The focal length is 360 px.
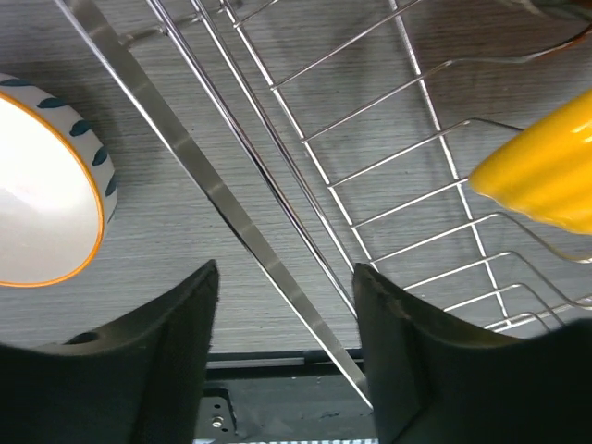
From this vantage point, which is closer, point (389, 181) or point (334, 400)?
point (389, 181)

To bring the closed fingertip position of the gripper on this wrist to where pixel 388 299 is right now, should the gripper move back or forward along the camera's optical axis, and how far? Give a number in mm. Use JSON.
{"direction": "back", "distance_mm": 48}

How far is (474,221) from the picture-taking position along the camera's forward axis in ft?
0.787

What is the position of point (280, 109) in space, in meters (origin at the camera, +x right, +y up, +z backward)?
(-0.009, 0.063, -0.201)

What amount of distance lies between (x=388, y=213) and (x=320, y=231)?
0.152 ft

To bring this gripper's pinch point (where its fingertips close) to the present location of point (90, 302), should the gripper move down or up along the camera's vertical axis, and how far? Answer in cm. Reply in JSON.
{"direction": "down", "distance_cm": 4.1}

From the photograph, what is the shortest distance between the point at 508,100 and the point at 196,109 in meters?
0.172

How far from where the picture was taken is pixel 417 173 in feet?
0.726

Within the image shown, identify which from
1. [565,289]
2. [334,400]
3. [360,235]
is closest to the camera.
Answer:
[360,235]

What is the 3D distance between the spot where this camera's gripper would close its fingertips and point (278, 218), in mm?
91

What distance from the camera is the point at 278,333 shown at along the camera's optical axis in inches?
11.62

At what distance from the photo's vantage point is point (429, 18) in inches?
7.00

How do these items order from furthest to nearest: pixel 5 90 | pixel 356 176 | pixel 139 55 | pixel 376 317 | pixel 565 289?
pixel 565 289, pixel 356 176, pixel 139 55, pixel 5 90, pixel 376 317

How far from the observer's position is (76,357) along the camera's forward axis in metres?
0.042

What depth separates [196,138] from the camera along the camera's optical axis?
0.684 ft

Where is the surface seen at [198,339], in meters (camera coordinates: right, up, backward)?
(-0.025, -0.030, -0.094)

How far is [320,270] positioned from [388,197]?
0.236 ft

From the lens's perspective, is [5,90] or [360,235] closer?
[5,90]

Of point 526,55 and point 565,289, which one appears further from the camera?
point 565,289

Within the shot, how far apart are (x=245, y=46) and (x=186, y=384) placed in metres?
0.162

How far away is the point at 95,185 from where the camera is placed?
167mm

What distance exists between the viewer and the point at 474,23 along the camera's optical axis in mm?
179

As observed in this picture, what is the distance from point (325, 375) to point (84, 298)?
8.22 inches

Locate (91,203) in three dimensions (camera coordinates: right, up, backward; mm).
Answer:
(-110, 11, -192)

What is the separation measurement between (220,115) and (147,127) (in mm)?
43

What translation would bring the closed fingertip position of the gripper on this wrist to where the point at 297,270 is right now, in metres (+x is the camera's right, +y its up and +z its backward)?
(0.004, -0.015, -0.111)

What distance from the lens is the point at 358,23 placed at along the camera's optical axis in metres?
0.179
